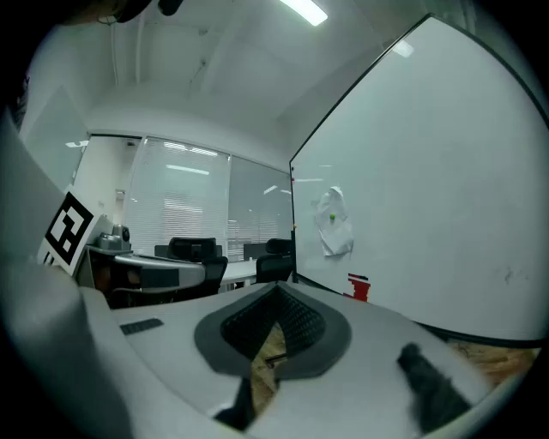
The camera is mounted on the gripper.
The distance from the camera to pixel [170, 233] is 1.30 meters.
Comparing pixel [383, 230] and pixel [242, 155], the more distant object is pixel [242, 155].
The distance between the lens and pixel [390, 166] is 0.30 meters.
distance from pixel [383, 230] to pixel [242, 155] is roughly 2.15 meters
Of pixel [320, 141] and pixel [185, 278], the one in front from the camera's view is pixel [185, 278].
From where the picture was taken, pixel [356, 255] is about 0.43 meters away.
